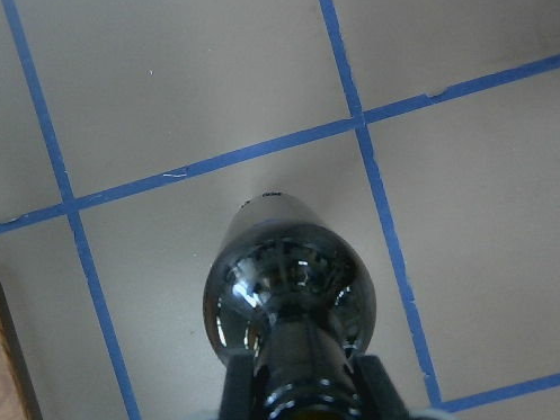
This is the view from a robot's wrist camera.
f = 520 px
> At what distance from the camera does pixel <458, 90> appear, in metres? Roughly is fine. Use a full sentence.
Looking through the camera, pixel <458, 90> is about 0.41 metres away.
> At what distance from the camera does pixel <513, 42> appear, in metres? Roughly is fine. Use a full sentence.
Looking through the camera, pixel <513, 42> is about 0.40 metres away.
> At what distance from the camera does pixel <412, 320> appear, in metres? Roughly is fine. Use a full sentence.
Looking through the camera, pixel <412, 320> is about 0.42 metres away.
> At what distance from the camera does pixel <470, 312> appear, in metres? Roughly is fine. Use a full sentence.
Looking through the camera, pixel <470, 312> is about 0.42 metres away.
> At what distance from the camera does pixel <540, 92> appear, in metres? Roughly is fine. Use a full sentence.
Looking through the camera, pixel <540, 92> is about 0.40 metres away.
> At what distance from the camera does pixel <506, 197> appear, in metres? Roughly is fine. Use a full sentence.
Looking through the camera, pixel <506, 197> is about 0.41 metres away.
